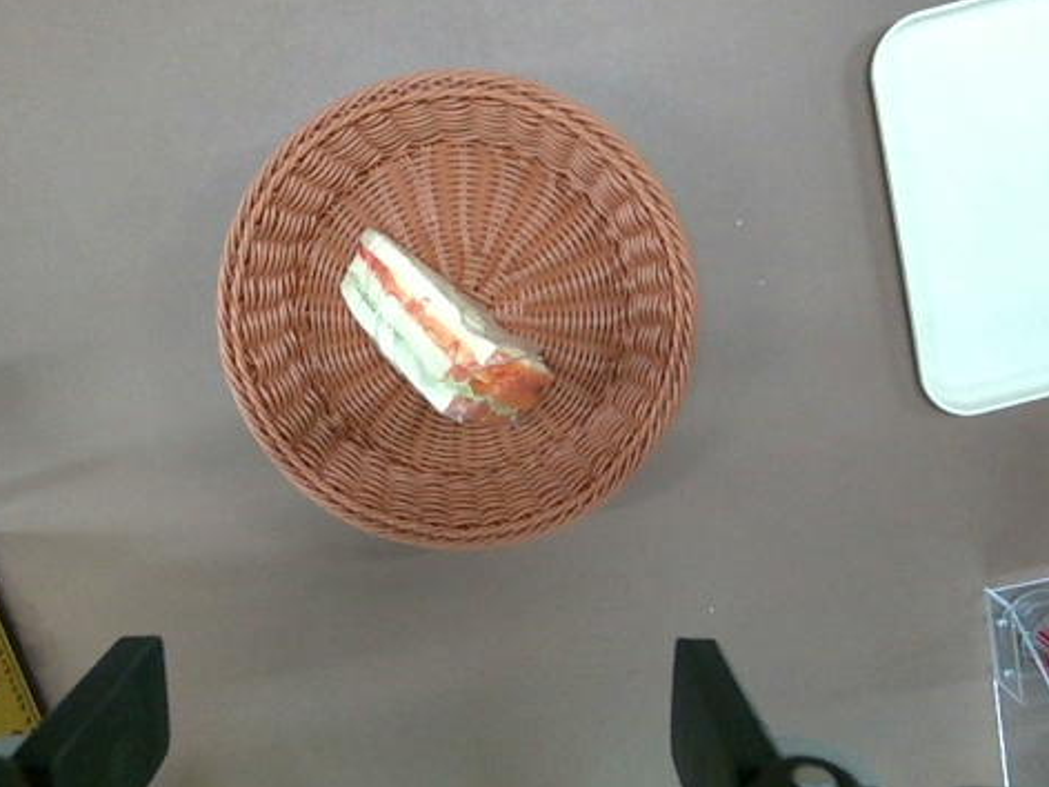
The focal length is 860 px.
### Judging by the image, how wide do you think the round wicker basket at x=294, y=432 is?
291 millimeters

### Would you say the sandwich at x=441, y=330 or the round wicker basket at x=294, y=432 is farther from the camera?
the round wicker basket

